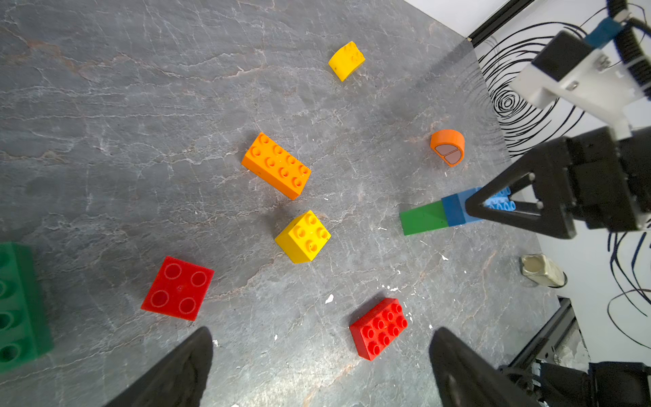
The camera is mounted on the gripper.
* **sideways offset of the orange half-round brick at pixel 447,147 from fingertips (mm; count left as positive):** -222
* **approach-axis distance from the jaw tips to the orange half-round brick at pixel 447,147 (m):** 0.343
